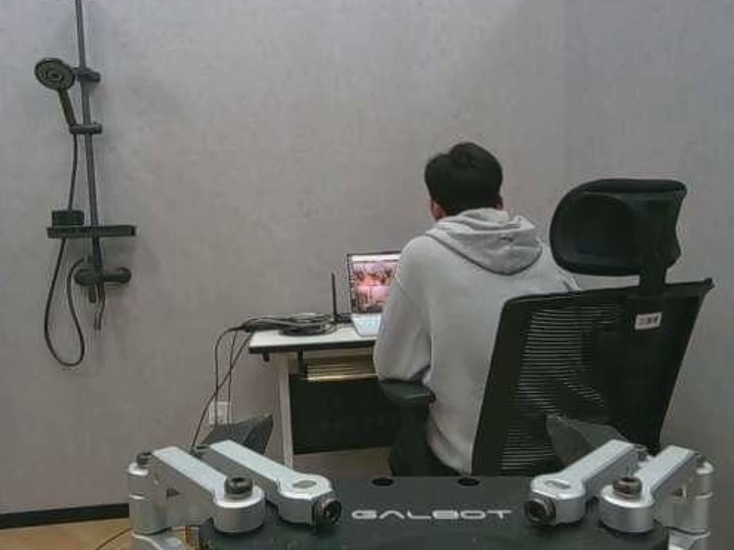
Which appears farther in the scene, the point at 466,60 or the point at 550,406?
the point at 466,60

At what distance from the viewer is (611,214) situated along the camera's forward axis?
3.136 ft

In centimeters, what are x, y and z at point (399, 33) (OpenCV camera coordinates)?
(12.8, -93.1, 226.2)

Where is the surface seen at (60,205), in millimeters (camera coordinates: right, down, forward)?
(-1122, -254, 2163)

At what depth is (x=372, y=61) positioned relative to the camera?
2.258 m

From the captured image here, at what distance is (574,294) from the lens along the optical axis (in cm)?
94.7

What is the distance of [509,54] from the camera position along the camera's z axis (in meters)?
2.317

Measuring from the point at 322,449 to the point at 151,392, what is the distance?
2.304ft

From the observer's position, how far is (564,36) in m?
2.336

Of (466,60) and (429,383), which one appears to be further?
(466,60)

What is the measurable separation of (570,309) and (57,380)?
197.3 cm

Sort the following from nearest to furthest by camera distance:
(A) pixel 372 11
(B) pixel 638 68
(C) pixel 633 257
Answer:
(C) pixel 633 257, (B) pixel 638 68, (A) pixel 372 11

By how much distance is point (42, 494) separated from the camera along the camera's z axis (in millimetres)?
2214

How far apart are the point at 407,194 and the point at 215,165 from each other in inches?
29.06

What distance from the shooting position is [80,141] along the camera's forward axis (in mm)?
2150

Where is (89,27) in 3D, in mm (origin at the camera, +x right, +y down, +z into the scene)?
(-998, -893, 2142)

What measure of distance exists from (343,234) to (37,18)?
1.329 meters

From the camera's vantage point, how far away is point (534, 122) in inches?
92.34

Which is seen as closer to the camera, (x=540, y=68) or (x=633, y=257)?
(x=633, y=257)

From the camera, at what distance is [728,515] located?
151.3 cm

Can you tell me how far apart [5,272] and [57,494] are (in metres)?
0.865

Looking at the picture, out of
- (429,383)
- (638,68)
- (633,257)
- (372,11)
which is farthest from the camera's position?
(372,11)

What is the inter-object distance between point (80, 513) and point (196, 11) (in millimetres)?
1951
